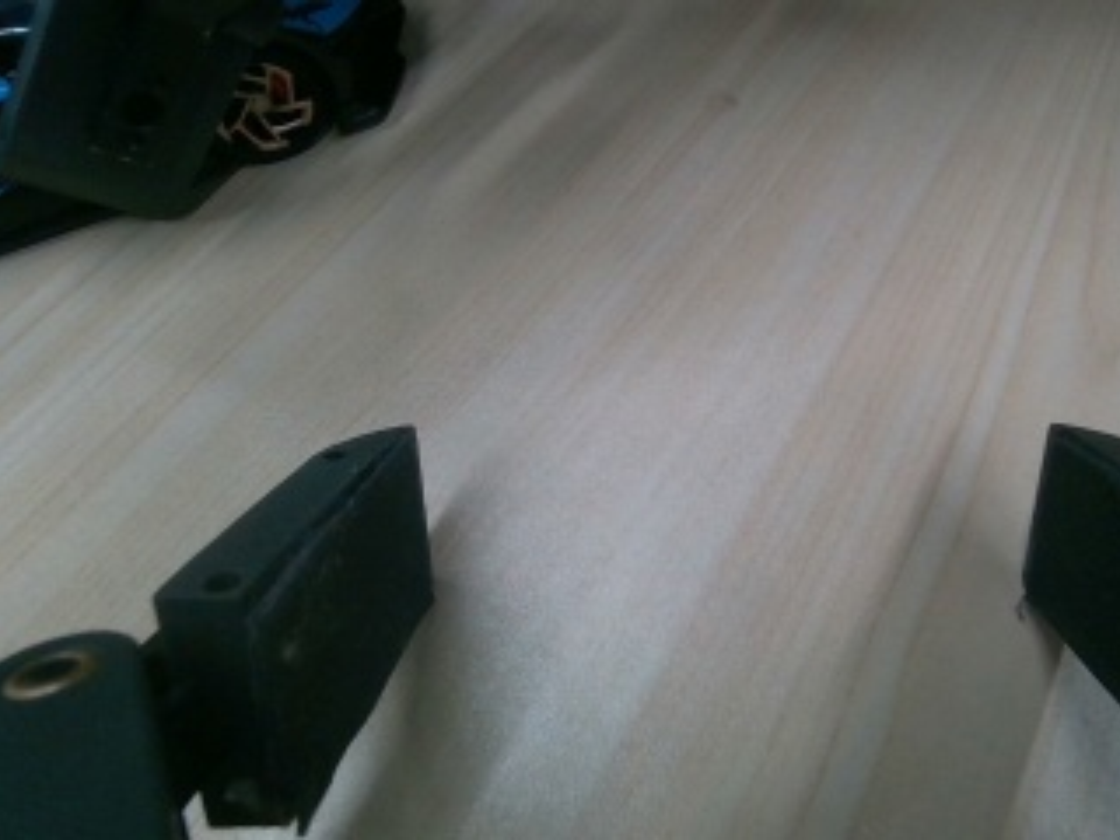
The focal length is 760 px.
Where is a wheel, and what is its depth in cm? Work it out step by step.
Position in the image: (281, 113)
Edges: (231, 154), (318, 68)
Span in the image = √((318 - 231)² + (154 - 68)²) = 122 px
True span ≈ 2.2 cm
Depth = focal length · true span / span in the image = 760 · 2.2 / 122 = 13.7 cm
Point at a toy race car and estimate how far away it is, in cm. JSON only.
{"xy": [316, 85], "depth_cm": 13.8}
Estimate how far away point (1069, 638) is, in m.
0.09
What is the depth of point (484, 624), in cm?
9.6
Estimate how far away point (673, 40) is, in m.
0.15
